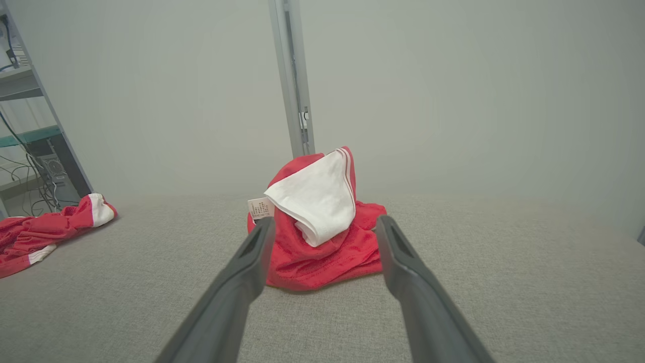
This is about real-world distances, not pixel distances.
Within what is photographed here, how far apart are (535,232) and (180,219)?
534 mm

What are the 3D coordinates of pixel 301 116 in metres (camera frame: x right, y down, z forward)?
(-0.064, -0.251, 0.738)

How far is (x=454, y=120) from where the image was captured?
0.635 metres

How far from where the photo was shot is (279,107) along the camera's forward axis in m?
0.729

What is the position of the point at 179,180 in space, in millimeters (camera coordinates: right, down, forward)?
(-546, -78, 945)

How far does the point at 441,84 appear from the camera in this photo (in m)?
0.610

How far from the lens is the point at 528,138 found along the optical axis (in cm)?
60.9

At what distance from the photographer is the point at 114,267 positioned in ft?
1.040

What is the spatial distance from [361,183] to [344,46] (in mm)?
376

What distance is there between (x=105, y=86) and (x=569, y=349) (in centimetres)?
125.0

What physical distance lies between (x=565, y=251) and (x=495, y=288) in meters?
0.122

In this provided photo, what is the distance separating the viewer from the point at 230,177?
883mm

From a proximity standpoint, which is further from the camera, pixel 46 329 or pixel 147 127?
pixel 147 127

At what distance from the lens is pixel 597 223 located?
327 mm

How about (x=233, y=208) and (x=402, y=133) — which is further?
(x=402, y=133)

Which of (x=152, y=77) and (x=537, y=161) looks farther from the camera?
(x=152, y=77)

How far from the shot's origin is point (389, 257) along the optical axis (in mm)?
84

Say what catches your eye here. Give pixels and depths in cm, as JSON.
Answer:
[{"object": "heaped red garment", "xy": [322, 262], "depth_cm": 25.1}]
